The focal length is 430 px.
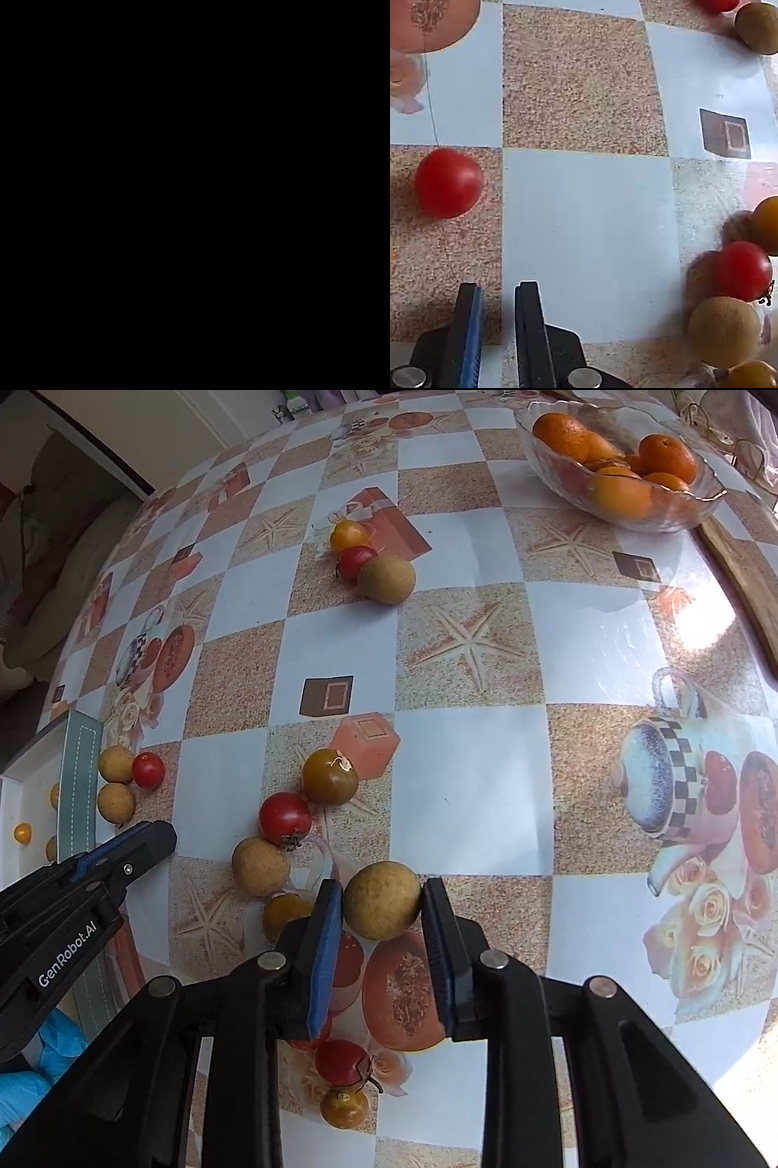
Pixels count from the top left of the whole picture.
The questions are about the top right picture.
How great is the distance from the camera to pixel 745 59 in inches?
7.56

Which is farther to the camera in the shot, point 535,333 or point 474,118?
point 474,118

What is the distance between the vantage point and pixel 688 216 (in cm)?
15.7

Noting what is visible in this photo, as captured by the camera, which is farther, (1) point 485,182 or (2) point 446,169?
(1) point 485,182

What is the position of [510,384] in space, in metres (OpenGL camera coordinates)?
(-0.021, -0.060, -0.123)

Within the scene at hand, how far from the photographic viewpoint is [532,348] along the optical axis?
89 millimetres

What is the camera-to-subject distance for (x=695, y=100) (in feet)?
0.572

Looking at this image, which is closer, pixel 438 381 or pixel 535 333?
pixel 438 381

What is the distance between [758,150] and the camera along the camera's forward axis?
177 millimetres

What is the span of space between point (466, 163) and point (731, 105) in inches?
4.77

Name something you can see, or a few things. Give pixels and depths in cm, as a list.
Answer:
- tomato [447,182]: 11.8 cm

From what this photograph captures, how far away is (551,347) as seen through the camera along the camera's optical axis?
92mm

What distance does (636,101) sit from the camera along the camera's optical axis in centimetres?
16.5

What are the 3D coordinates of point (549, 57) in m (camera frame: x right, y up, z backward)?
(-0.012, 0.053, -0.160)

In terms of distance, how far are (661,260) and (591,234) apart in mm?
27

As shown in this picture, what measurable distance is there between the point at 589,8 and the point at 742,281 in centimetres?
12.5

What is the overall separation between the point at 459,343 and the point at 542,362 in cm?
1.8

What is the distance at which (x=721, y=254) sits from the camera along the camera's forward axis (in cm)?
14.8
